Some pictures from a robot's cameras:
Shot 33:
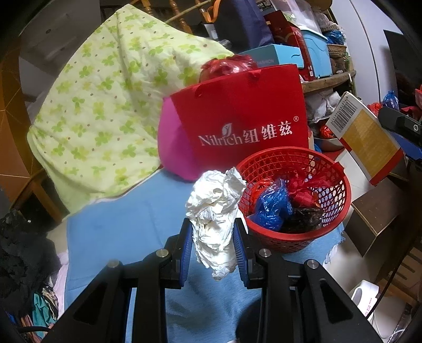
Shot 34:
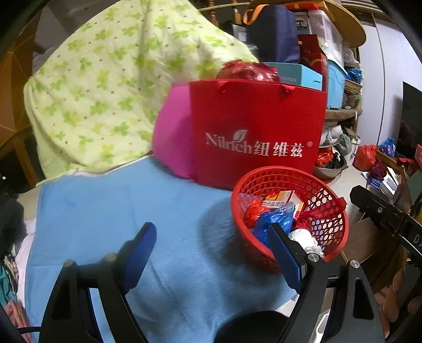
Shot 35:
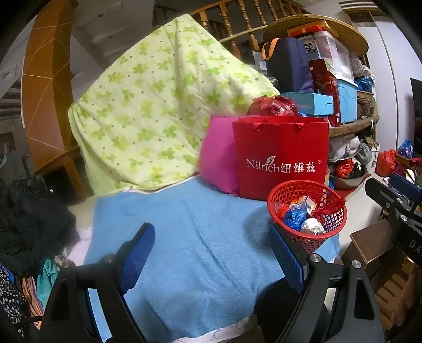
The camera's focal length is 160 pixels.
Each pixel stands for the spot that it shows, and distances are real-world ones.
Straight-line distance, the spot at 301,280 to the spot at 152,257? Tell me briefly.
The distance is about 525 mm.

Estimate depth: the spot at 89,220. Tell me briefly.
It's roughly 708 mm from the lens.

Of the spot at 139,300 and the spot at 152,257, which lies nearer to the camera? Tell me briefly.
The spot at 139,300 is nearer.

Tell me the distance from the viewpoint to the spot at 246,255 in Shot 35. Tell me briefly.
I'd say 425 mm.

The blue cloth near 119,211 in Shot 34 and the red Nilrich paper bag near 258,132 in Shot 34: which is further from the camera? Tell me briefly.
I'd go with the blue cloth.

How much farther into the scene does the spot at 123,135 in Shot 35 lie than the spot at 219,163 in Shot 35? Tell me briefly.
The spot at 123,135 in Shot 35 is 295 mm farther back.

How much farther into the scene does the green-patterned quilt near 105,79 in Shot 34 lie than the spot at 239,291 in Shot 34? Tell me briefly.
Roughly 450 mm farther from the camera.

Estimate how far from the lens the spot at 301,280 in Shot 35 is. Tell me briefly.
About 61 mm.

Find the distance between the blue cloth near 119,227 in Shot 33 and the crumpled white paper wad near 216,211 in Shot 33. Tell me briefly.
610 mm or so.

